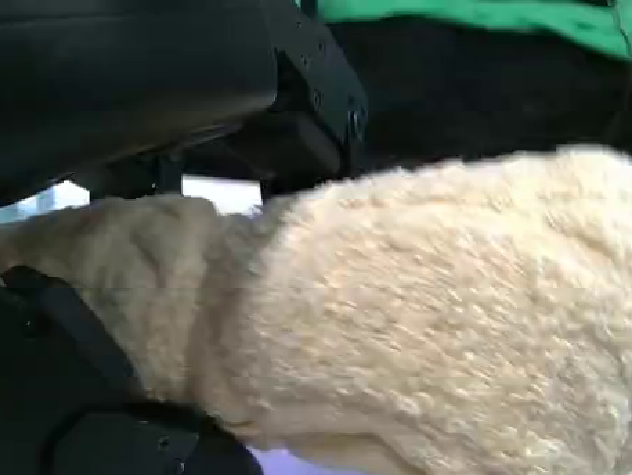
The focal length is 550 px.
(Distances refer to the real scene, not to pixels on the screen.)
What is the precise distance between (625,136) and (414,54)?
0.870 feet

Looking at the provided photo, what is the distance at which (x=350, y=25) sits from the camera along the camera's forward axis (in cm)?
69.2

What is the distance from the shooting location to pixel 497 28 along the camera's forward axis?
2.136ft

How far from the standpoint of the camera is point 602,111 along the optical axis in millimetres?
650

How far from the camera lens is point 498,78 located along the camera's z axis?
2.182 feet

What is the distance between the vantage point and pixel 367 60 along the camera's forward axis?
2.291 ft

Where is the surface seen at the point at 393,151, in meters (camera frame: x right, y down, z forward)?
(0.101, -0.113, 0.726)

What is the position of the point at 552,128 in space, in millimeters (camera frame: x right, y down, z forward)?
(283, -132, 669)

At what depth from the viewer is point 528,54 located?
25.58 inches

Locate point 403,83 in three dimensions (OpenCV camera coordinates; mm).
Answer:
(109, -194, 695)

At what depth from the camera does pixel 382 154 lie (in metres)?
0.730

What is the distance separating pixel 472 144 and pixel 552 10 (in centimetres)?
21.5

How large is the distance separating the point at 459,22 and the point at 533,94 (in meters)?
0.122

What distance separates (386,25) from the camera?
26.83 inches

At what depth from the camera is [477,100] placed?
0.679 m

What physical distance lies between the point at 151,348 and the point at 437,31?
658 millimetres
